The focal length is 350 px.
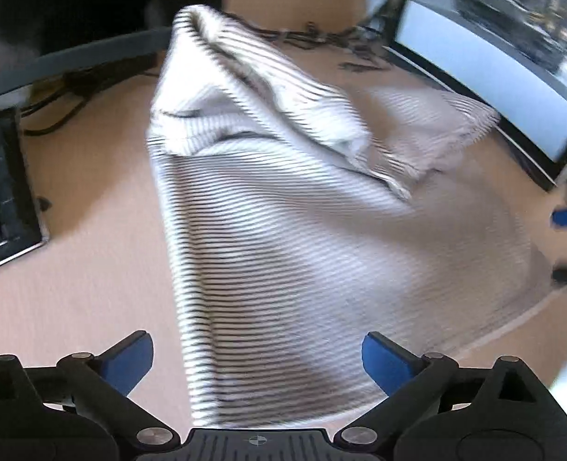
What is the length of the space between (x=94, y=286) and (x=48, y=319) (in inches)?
1.52

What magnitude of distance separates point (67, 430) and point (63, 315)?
0.540 ft

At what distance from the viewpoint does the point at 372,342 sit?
13.1 cm

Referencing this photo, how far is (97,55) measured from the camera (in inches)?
8.14

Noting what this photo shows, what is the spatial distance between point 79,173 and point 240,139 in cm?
14.2

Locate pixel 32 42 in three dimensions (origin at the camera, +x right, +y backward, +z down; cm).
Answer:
(-17.2, -16.9, -13.9)

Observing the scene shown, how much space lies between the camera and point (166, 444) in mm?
54

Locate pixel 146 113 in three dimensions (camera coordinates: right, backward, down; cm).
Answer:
(-13.7, -32.0, -12.2)

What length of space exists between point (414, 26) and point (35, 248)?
1.958 feet

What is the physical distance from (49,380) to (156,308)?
13.0 cm

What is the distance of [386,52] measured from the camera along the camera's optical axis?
526mm

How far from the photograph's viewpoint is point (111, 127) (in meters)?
0.298

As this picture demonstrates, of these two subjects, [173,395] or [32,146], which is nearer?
[173,395]

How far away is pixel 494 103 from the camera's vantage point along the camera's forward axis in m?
0.398

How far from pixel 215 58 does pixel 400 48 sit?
1.436 ft

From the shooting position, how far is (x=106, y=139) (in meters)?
0.287

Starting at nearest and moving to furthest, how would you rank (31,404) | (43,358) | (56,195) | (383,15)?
(31,404) < (43,358) < (56,195) < (383,15)

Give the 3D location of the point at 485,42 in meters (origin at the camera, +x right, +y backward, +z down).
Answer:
(0.297, -0.381, -0.274)

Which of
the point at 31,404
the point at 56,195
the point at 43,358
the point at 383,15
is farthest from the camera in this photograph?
the point at 383,15

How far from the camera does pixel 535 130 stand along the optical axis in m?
0.350

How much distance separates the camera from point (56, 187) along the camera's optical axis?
0.790 feet
